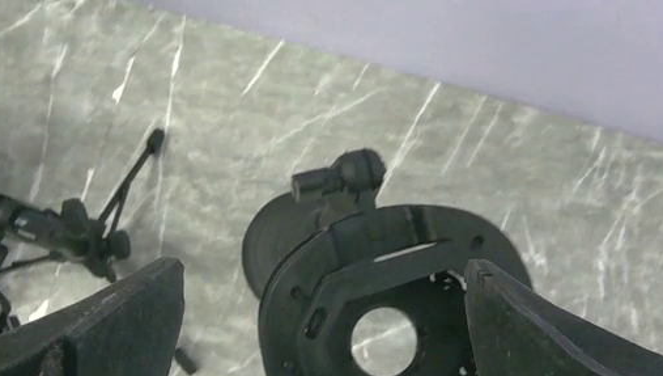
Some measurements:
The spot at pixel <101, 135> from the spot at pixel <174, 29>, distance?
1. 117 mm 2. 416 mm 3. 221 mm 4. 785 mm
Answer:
1
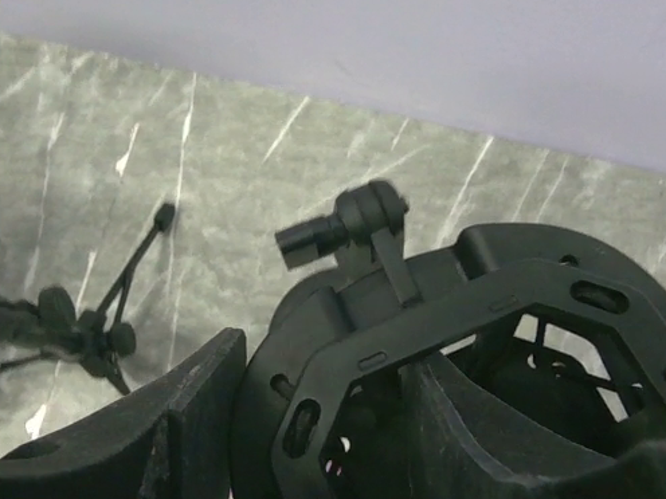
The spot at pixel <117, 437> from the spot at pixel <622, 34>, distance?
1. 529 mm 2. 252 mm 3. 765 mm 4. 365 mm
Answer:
4
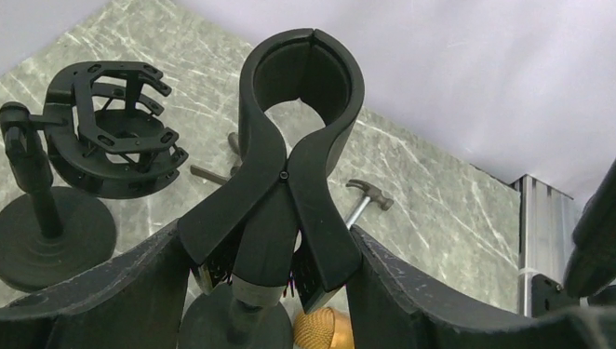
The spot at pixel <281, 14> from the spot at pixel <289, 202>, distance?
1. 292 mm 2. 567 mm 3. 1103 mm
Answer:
2
